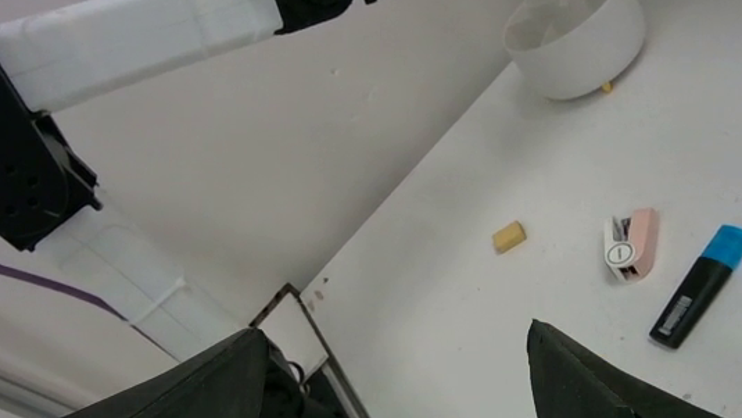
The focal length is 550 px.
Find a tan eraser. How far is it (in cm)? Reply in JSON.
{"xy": [506, 238], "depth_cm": 57.6}
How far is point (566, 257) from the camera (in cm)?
52.3
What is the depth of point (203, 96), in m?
0.70
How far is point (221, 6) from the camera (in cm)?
37.8
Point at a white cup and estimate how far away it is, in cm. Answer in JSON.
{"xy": [572, 43], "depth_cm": 57.6}
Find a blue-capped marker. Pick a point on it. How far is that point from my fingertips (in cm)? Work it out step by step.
Where the fingertips would meet: pixel (396, 337), depth ≈ 14.9 cm
Blue-capped marker: pixel (708, 277), depth ≈ 40.3 cm
Ahead = object depth - fingertip depth = 40.3 - 14.9 = 25.4 cm
Right of the fingertips ≈ 22.2 cm
Down from the fingertips ≈ -1.1 cm
Distance = √(ahead² + right² + down²) = √(25.4² + 22.2² + (-1.1)²) = 33.8 cm
